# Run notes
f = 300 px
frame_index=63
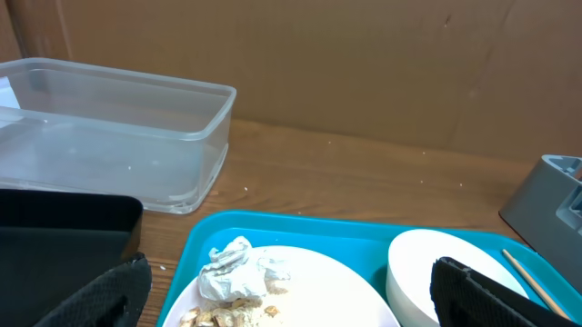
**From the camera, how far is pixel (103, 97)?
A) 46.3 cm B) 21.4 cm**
A

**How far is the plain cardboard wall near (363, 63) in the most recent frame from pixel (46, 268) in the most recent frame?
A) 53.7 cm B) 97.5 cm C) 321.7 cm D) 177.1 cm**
A

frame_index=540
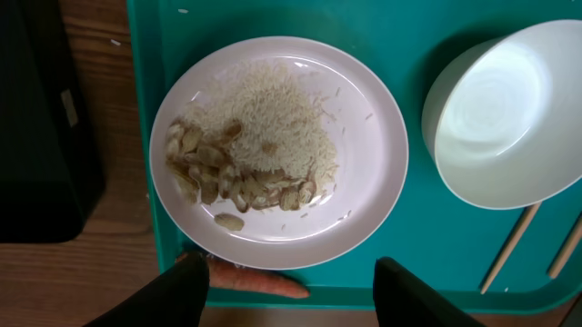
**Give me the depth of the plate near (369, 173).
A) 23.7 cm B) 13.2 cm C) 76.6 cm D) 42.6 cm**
A

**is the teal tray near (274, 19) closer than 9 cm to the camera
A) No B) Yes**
A

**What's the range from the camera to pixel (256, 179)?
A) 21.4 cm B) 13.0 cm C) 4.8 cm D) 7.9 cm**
A

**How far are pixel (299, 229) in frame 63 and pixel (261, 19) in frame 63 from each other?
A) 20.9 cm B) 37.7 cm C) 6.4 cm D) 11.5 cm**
B

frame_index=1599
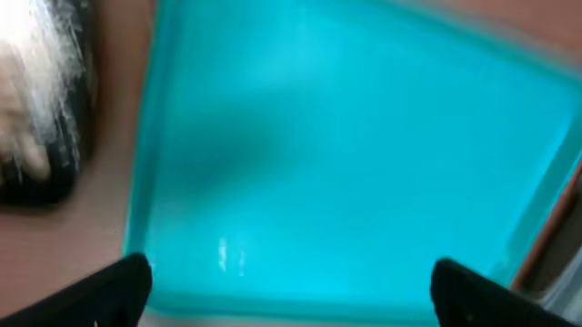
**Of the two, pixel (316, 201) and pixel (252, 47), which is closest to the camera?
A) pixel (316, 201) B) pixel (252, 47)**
B

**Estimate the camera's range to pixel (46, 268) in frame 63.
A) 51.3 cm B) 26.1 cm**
B

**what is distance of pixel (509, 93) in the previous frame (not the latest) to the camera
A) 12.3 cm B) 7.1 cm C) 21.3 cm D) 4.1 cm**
C

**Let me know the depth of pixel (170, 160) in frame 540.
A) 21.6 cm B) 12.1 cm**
A

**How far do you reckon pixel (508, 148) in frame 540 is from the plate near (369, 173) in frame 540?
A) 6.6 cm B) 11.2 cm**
B

